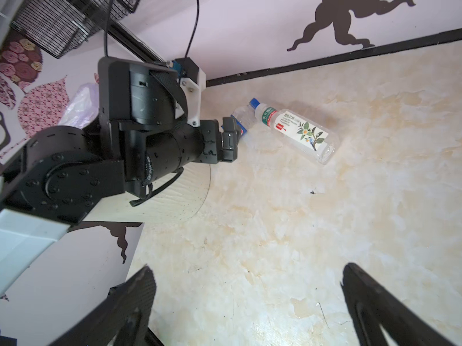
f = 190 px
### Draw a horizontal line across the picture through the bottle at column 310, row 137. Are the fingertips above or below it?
below

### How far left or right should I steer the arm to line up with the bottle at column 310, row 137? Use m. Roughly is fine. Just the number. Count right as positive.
0.12

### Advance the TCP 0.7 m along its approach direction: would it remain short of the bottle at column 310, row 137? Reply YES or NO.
NO

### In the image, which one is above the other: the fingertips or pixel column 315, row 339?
the fingertips

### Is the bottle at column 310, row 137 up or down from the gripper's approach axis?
down

